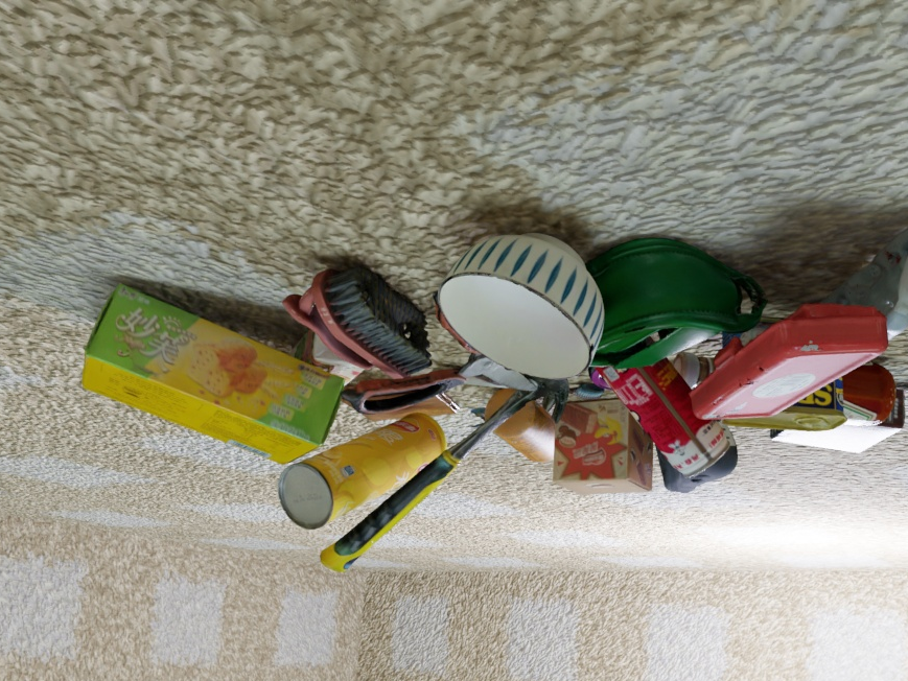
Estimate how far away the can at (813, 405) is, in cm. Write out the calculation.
Edge pixels: (724, 420), (846, 419)
Physical size parallel to the image plane ≈ 10.4 cm
Size in pixels = sqrt((846 - 724)^2 + (420 - 419)^2) = 122 px
Focal length ≈ 960 px
Depth = focal length * physical size / size in pixels = 960 * 10.4 / 122 = 81.8 cm
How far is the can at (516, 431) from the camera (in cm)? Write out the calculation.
Edge pixels: (487, 402), (554, 453)
Physical size parallel to the image plane ≈ 9.7 cm
Size in pixels = sqrt((554 - 487)^2 + (453 - 402)^2) = 84 px
Depth = focal length * physical size / size in pixels = 960 * 9.7 / 84 = 110.9 cm
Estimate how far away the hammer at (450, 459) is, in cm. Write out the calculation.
Edge pixels: (320, 558), (567, 384)
Physical size parallel to the image plane ≈ 31.1 cm
Size in pixels = sqrt((567 - 320)^2 + (558 - 384)^2) = 302 px
Depth = focal length * physical size / size in pixels = 960 * 31.1 / 302 = 98.9 cm
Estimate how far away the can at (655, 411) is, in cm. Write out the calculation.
Edge pixels: (626, 368), (720, 477)
Physical size parallel to the image plane ≈ 12.2 cm
Size in pixels = sqrt((720 - 626)^2 + (477 - 368)^2) = 144 px
Depth = focal length * physical size / size in pixels = 960 * 12.2 / 144 = 81.3 cm
